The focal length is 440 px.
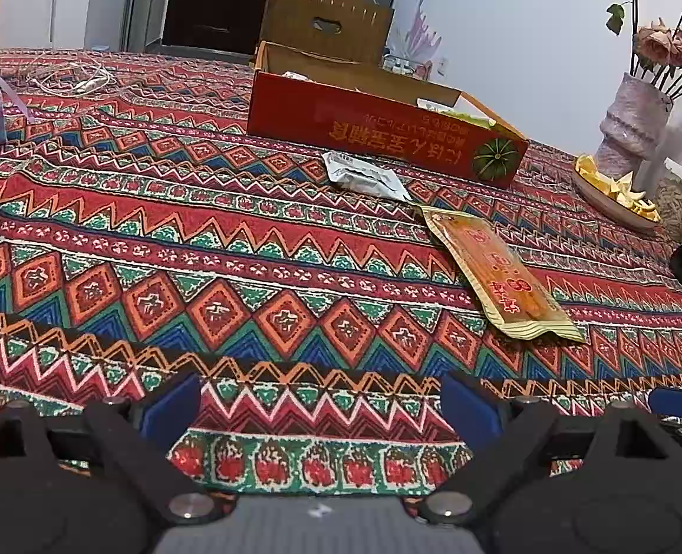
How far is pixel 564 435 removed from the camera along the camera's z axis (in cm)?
8.5

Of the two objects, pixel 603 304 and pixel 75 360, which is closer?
pixel 75 360

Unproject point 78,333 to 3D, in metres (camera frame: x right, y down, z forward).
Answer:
(-0.127, 0.028, 0.186)

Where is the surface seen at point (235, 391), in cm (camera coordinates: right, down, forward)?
(-4.7, 5.2, 19.0)

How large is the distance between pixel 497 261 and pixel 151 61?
621mm

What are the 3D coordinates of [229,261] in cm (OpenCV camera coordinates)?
(-6.8, -0.9, 26.3)

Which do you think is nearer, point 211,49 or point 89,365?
point 89,365

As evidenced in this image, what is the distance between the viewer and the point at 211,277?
0.811 ft

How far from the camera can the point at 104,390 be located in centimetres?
16.7

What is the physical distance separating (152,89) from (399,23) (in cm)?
256.4

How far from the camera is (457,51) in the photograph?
5.797 ft

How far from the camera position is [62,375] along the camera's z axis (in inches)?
6.48

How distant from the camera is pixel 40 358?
166mm

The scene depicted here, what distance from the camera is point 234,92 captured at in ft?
1.820

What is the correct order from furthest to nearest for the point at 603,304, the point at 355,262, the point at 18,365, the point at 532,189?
the point at 532,189 → the point at 603,304 → the point at 355,262 → the point at 18,365

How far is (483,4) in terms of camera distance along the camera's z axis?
155.9 cm

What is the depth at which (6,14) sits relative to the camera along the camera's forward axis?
1813 millimetres

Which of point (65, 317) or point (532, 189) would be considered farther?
point (532, 189)

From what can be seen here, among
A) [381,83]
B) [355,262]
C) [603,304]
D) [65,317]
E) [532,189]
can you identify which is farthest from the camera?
[381,83]

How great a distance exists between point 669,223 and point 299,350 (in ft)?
2.531

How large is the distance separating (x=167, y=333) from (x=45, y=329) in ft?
0.210

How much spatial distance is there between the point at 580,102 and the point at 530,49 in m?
0.353

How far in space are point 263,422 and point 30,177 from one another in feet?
0.858
